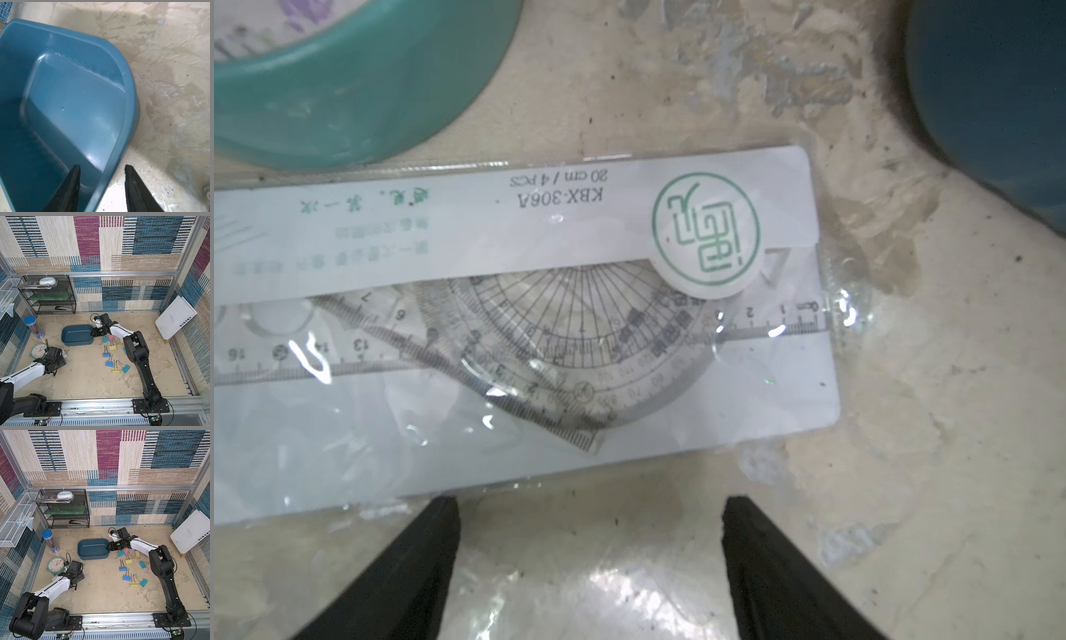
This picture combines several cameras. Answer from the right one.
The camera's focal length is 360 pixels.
Say the depth of the ruler pack located at (487, 333). Answer: 3.6 inches.
Say the depth of the spot at pixel (440, 128). Answer: 3.6 inches.
Say the depth of the spot at pixel (405, 358). Answer: 3.4 inches.
